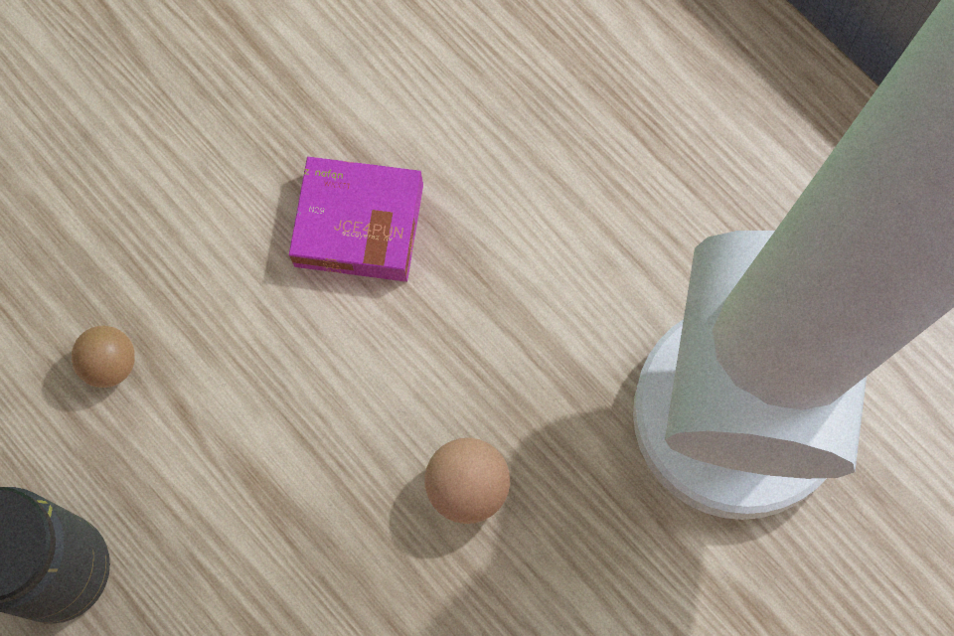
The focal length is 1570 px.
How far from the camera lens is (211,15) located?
117.3 cm

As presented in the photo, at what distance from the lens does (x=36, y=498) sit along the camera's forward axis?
0.961 meters

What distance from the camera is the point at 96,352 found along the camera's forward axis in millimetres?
1062

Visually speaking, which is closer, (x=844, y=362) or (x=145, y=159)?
(x=844, y=362)

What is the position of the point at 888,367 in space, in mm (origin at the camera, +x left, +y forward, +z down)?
(-284, 1084, 34)

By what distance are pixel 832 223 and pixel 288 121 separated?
592 millimetres

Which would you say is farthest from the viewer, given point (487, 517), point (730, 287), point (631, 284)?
point (631, 284)

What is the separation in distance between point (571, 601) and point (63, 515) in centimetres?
33.5

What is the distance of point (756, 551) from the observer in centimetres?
105.4

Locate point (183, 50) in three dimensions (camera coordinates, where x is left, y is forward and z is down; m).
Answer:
(0.218, 1.166, -0.199)

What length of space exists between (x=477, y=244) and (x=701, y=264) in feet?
0.789

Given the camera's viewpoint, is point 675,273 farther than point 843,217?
Yes

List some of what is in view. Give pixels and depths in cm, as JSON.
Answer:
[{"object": "box", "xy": [357, 219], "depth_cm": 109.4}]

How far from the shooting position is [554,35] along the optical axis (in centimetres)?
115.9

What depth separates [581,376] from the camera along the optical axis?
1090 millimetres

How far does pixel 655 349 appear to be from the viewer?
106.0cm

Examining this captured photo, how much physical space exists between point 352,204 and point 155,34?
8.44 inches

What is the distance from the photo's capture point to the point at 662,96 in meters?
1.143
